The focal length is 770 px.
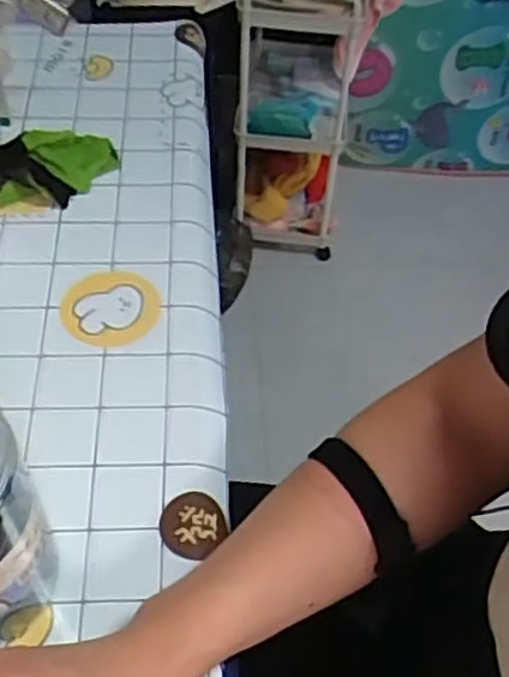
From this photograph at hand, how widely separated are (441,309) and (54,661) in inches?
64.99

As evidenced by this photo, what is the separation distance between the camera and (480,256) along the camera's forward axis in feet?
6.300

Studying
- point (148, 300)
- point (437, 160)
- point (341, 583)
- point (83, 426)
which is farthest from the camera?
point (437, 160)

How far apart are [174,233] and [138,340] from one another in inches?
5.03

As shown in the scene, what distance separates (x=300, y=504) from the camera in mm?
456

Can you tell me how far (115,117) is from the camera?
2.632ft

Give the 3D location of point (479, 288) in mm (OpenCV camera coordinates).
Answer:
(558, -122, 1940)

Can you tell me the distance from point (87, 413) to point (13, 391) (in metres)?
0.059

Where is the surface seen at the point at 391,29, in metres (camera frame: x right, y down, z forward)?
(0.291, -0.653, 1.687)

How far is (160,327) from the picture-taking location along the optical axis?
62.3cm

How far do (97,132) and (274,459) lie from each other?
1.181 metres

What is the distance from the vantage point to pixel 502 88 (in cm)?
185.6

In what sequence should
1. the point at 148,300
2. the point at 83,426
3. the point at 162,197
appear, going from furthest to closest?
1. the point at 162,197
2. the point at 148,300
3. the point at 83,426

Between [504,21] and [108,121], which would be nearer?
[108,121]

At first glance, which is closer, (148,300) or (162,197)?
(148,300)

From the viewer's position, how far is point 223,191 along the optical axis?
1.674 m

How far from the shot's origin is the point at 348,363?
1.891 m

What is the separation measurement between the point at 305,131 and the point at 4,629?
51.23 inches

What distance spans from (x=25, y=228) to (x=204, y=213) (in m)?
0.162

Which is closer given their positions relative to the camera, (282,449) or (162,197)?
(162,197)

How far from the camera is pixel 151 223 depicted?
2.298 feet

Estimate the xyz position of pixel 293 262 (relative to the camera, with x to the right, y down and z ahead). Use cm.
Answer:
(8.8, -17.1, 176.1)

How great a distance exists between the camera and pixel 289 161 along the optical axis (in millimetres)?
1727
